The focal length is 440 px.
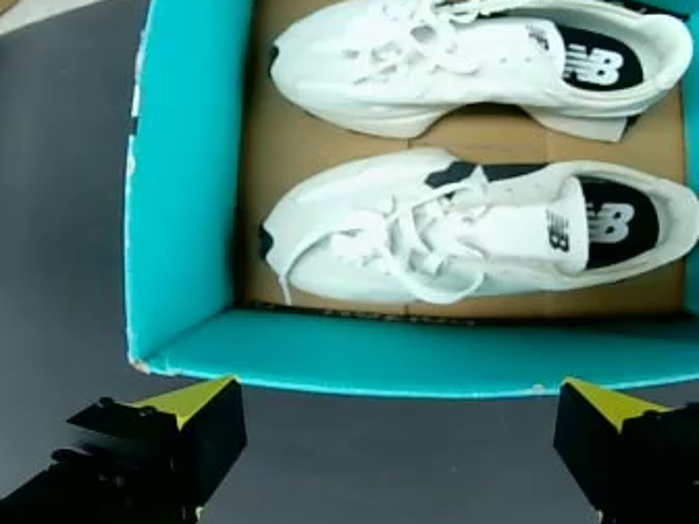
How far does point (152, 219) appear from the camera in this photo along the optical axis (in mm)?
223

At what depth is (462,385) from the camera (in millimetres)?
194

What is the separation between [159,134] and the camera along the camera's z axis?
8.71 inches

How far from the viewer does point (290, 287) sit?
1.106 feet

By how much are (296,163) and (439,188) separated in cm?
13.4

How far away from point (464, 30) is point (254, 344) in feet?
0.75

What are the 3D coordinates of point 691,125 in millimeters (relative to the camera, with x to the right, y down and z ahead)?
(294, -115, 284)

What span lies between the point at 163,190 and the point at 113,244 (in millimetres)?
189

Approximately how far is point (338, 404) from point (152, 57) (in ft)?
0.97

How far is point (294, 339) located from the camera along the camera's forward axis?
10.34 inches

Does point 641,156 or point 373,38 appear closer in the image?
point 373,38

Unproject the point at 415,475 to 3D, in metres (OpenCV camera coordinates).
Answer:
(0.054, 0.193, 0.361)

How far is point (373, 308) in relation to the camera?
1.110 ft

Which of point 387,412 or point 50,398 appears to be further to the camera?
point 50,398

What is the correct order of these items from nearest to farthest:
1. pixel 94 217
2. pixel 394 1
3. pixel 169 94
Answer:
1. pixel 169 94
2. pixel 394 1
3. pixel 94 217

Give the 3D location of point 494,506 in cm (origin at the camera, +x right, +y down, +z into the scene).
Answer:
(12.9, 23.6, 35.6)

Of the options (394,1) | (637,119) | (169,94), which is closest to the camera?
(169,94)

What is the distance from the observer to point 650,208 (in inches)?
10.32

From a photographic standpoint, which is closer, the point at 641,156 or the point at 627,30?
the point at 627,30

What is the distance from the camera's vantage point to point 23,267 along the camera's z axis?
0.40 meters

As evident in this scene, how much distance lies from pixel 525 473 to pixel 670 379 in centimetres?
22.0

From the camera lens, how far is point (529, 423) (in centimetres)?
34.6

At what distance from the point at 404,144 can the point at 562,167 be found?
0.13m
